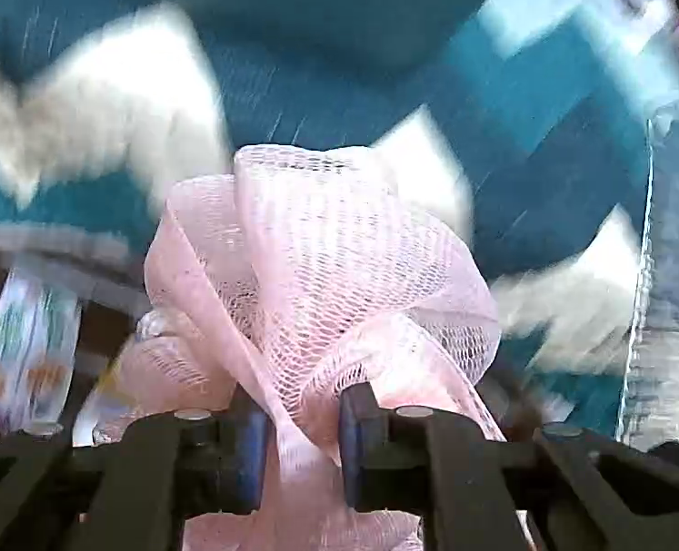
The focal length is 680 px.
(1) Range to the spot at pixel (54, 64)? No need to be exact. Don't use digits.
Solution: Twelve inches
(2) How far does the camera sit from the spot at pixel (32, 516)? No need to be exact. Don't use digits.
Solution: Three inches
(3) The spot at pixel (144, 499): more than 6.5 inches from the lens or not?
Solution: No
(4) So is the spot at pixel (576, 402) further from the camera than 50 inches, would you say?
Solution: No
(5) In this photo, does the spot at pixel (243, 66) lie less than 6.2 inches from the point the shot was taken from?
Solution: No
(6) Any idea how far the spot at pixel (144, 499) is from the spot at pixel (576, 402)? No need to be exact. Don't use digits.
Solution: Twenty-two inches
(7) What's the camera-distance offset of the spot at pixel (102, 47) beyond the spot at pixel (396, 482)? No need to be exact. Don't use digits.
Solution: Eight inches
